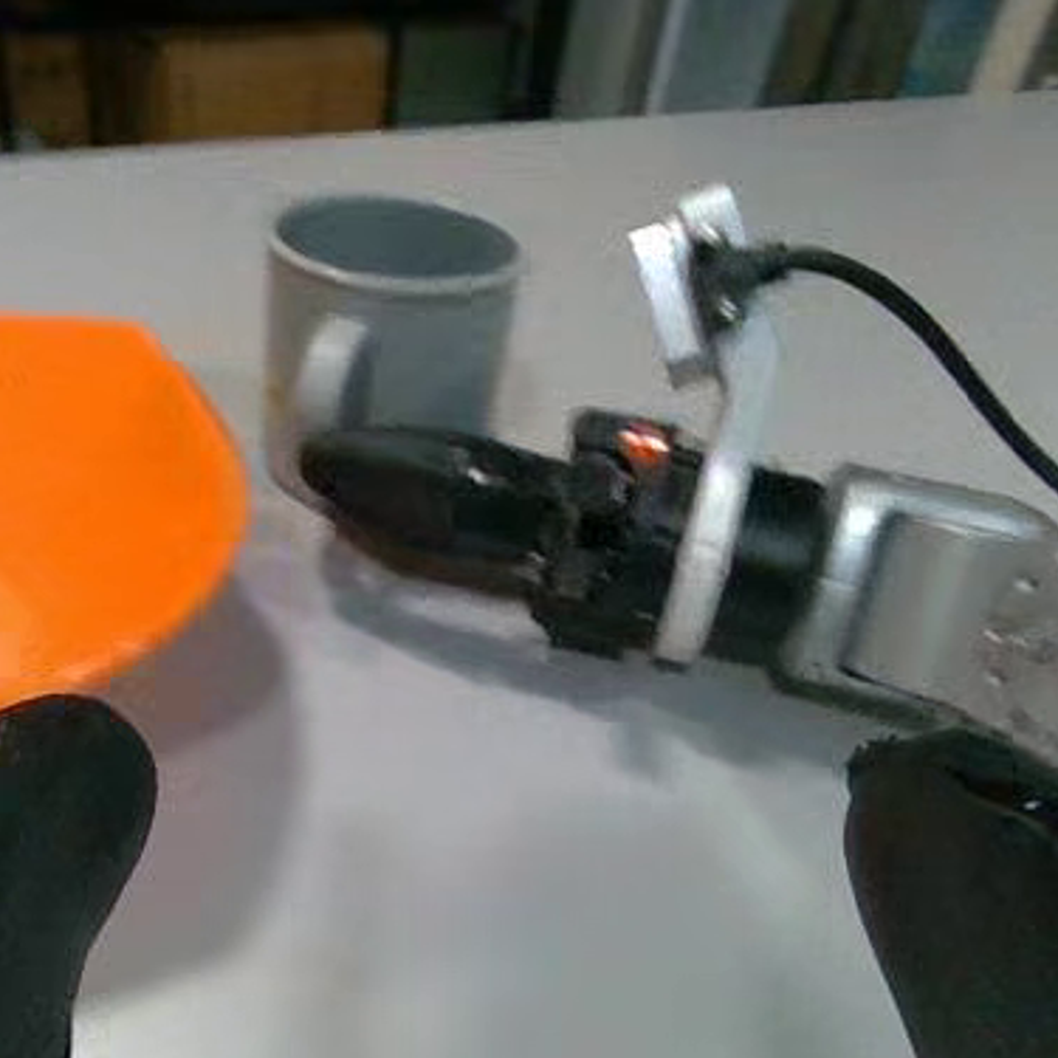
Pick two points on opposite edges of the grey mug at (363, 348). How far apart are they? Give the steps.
Real size ≈ 7.2 cm
Endpoints: (269, 346), (503, 352)
Size in pixels = √((503 − 269)² + (352 − 346)²) = 234 px
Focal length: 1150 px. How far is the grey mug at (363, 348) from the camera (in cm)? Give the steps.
Distance = focal length × real size ÷ size in pixels = 1150 × 7.2 ÷ 234 = 35.4 cm
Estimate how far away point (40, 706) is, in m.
0.086
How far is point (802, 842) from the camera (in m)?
0.274
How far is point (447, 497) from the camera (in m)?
0.300
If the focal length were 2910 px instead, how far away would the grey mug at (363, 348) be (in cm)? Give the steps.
Distance = focal length × real size ÷ size in pixels = 2910 × 7.2 ÷ 234 = 89.5 cm
